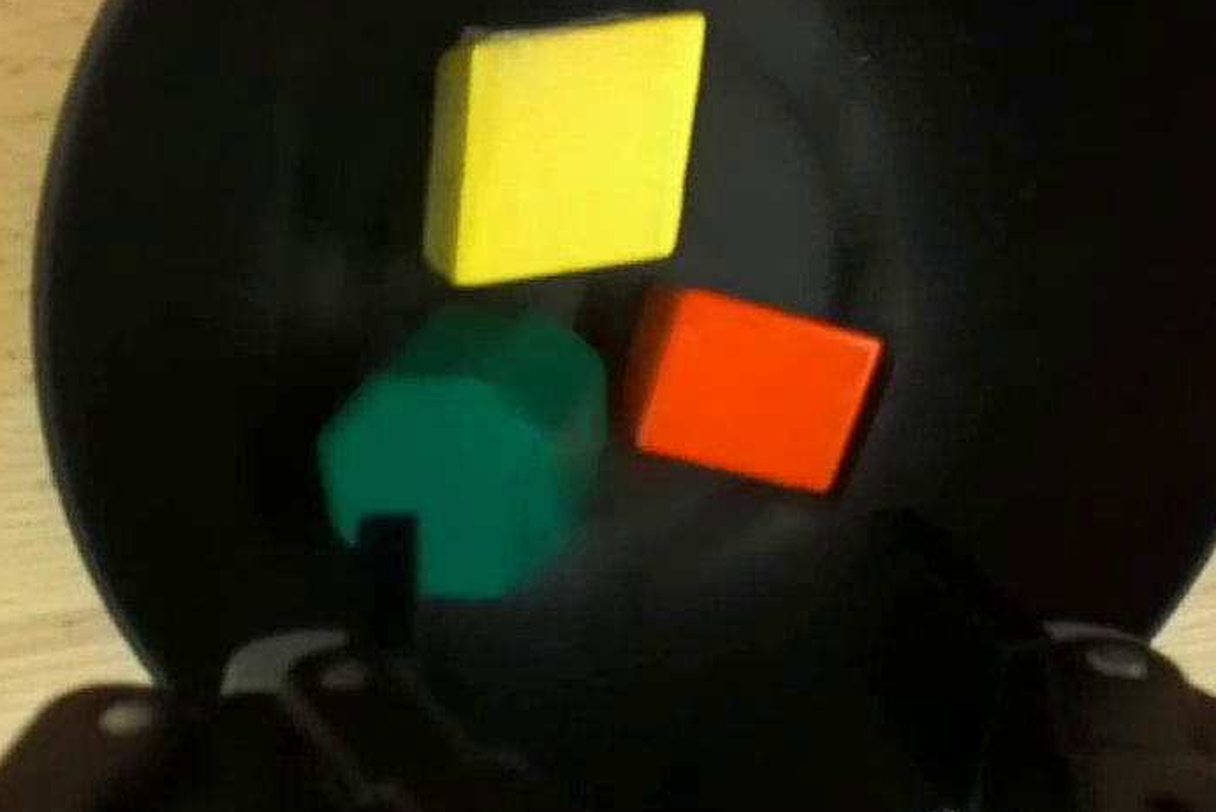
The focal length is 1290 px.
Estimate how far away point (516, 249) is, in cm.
18.7
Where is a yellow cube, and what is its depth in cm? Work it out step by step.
Pixel: (571, 152)
Edges: (552, 26), (578, 273)
Size in the image = √((578 − 552)² + (273 − 26)²) = 248 px
Actual size ≈ 3.4 cm
Distance from the camera = focal length × actual size / size in the image = 1290 × 3.4 / 248 = 17.7 cm
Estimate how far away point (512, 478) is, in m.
0.184
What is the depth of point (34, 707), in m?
0.250
